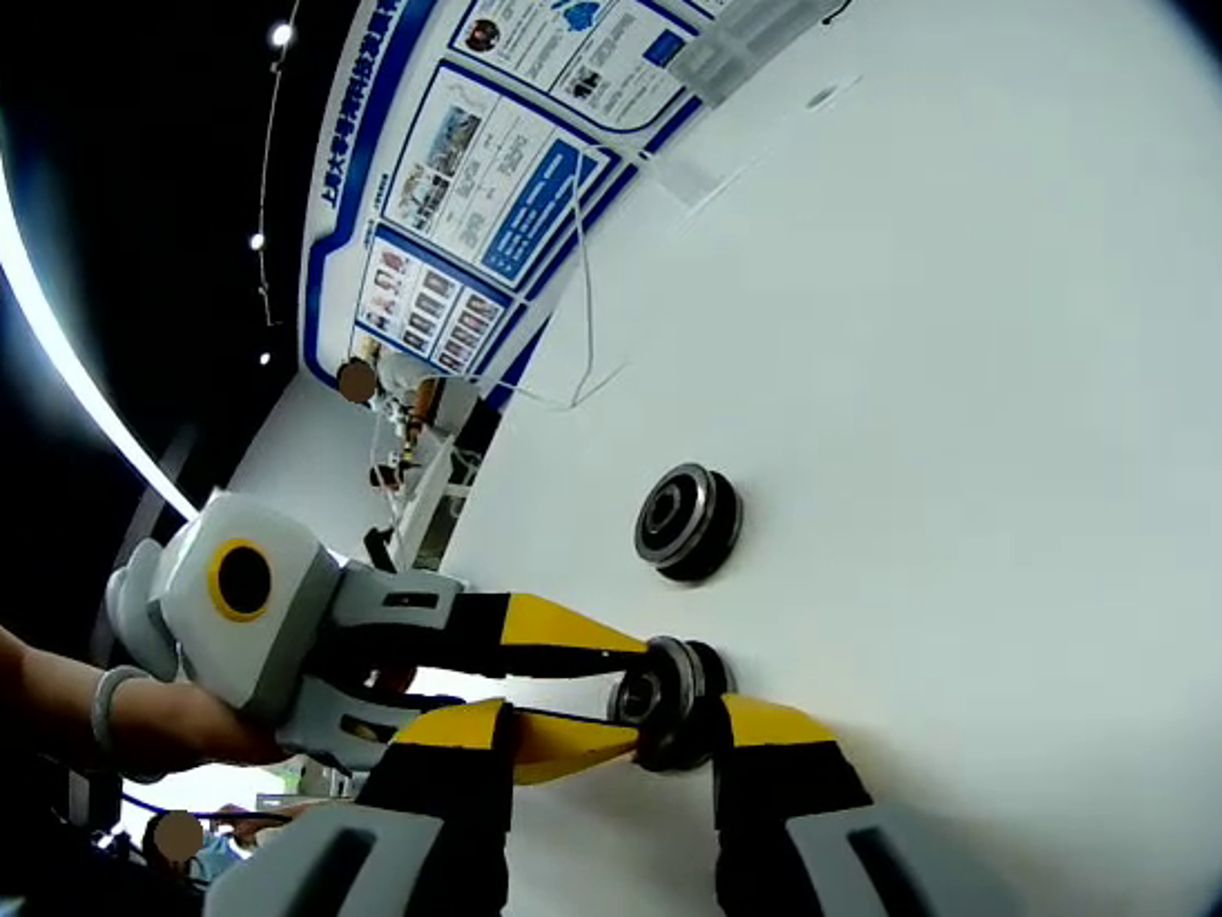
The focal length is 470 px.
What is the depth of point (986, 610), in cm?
7.6
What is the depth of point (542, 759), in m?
0.113
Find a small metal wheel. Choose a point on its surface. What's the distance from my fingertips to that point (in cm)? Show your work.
Where the fingertips would meet: at (626, 697), depth ~ 12.5 cm
Small metal wheel: at (690, 518), depth ~ 16.2 cm
Forward = object depth - fingertip depth = 16.2 - 12.5 = 3.7 cm
Right of the fingertips ~ 2.3 cm
Down from the fingertips ~ -4.9 cm
Distance = sqrt(forward**2 + right**2 + down**2) = sqrt(3.7**2 + 2.3**2 + (-4.9)**2) = 6.6 cm
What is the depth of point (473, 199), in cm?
216.7
